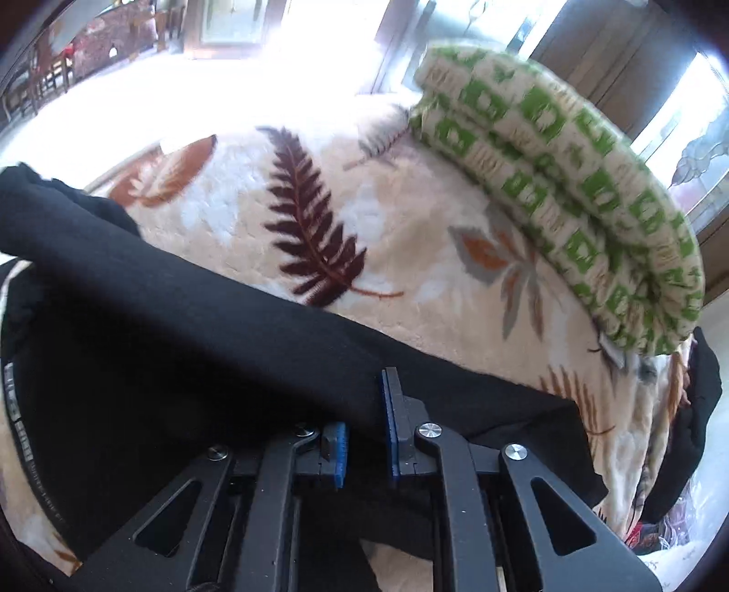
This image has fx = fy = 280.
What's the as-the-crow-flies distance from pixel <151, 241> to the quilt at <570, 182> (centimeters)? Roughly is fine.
37 cm

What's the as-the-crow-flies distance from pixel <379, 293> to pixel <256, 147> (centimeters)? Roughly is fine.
19 cm

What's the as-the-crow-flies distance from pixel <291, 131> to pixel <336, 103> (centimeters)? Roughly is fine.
12 cm

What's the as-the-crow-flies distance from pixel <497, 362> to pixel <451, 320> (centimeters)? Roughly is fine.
5 cm

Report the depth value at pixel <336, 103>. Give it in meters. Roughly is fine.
0.31 m

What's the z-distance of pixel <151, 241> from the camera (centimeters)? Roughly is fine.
16 cm

